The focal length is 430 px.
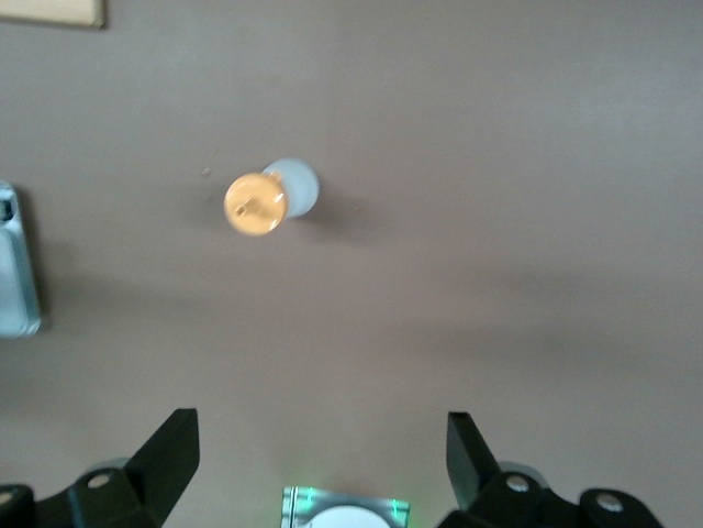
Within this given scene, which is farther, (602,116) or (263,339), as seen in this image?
(263,339)

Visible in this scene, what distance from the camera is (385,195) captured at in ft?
1.72

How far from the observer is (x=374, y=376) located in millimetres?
591

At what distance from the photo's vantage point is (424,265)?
0.54 meters

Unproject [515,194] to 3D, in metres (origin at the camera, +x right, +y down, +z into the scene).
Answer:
(0.196, -0.087, 0.515)

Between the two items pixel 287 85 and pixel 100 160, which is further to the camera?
pixel 100 160

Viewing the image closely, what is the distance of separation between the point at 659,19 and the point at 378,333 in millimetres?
481

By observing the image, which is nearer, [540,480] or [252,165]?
[252,165]

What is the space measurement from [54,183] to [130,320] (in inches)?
7.94

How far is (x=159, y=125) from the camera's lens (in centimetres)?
51.3

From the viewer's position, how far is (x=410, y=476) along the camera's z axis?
634mm

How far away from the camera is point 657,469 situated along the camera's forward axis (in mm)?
609

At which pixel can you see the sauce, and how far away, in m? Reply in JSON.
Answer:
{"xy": [272, 196], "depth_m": 0.368}

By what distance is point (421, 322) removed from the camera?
0.57m

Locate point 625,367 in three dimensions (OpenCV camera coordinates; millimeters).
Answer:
(366, 138, 569)

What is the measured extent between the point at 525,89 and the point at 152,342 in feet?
1.91

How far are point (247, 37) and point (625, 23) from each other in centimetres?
41.9

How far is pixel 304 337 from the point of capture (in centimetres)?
58.0
